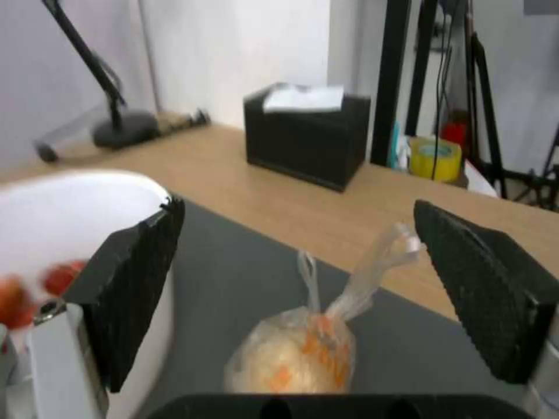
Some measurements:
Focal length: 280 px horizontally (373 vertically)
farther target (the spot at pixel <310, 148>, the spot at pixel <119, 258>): The spot at pixel <310, 148>
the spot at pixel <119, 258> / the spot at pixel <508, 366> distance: 112 mm
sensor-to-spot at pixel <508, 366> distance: 79 mm
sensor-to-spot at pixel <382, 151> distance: 675 mm
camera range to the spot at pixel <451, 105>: 2306 mm
